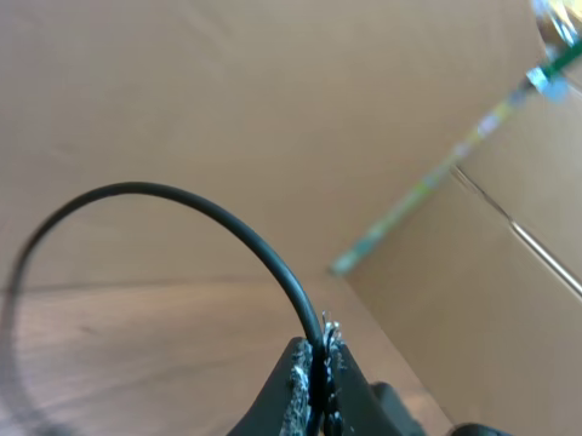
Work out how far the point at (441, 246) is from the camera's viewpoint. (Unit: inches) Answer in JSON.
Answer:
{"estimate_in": 38.9}
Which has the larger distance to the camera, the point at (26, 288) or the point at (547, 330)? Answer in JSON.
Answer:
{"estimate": "point at (547, 330)"}
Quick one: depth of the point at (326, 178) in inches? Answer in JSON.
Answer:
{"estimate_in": 29.4}
